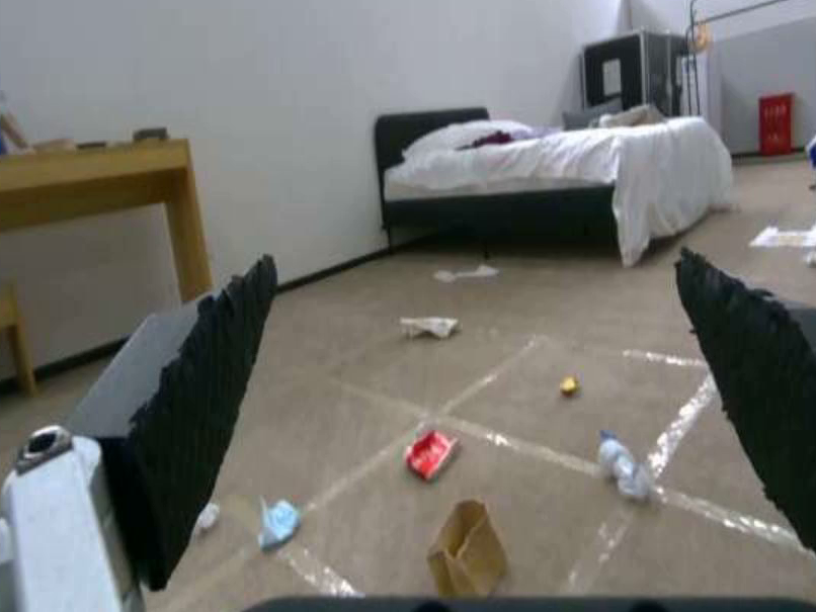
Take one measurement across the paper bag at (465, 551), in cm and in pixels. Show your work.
True size ~ 13.2 cm
Edges: (428, 566), (499, 538)
Size in pixels = sqrt((499 - 428)**2 + (566 - 538)**2) = 76 px
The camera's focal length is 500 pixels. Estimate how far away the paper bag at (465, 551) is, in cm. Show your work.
Distance from the camera = focal length * true size / size in pixels = 500 * 13.2 / 76 = 86.8 cm
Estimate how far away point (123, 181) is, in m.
2.466
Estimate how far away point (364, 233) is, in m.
3.712
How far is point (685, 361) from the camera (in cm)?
150.3
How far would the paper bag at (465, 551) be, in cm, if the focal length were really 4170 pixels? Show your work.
Distance from the camera = focal length * true size / size in pixels = 4170 * 13.2 / 76 = 724.3 cm
